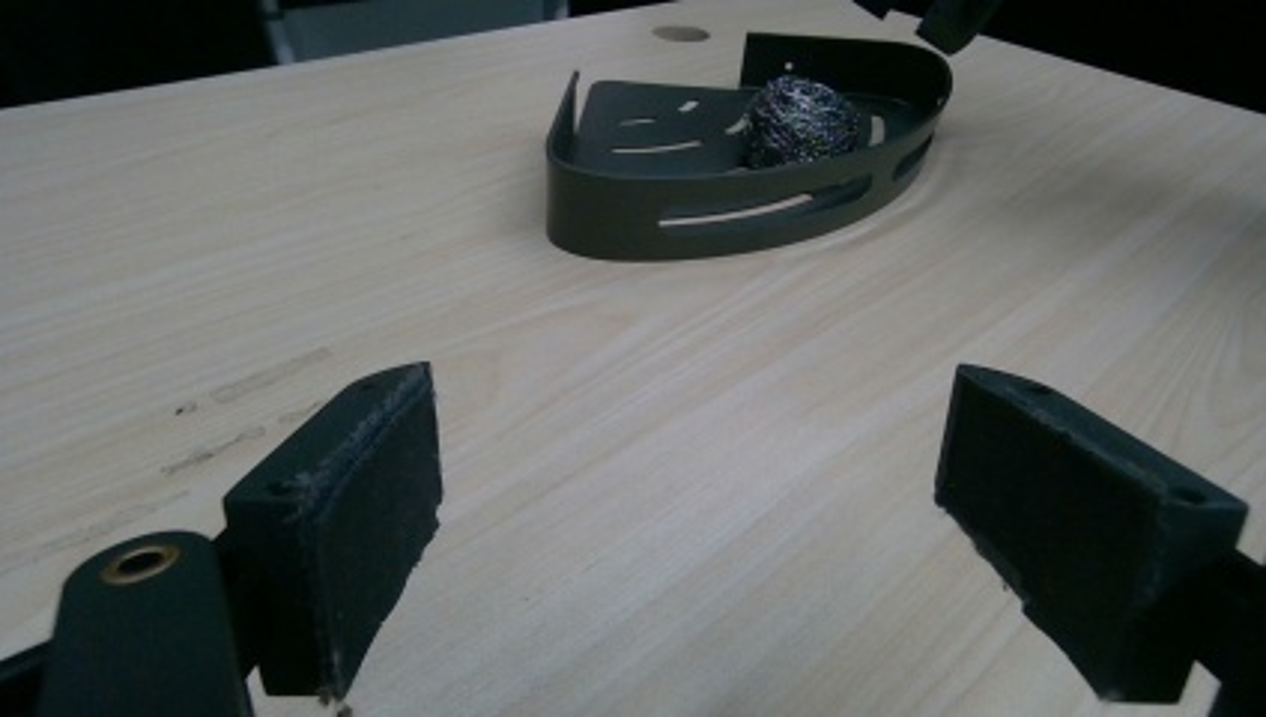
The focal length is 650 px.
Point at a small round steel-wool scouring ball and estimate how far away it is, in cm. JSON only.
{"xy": [801, 120], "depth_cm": 33.7}
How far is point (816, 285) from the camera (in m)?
0.284
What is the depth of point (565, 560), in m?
0.181
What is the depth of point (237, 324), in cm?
24.7
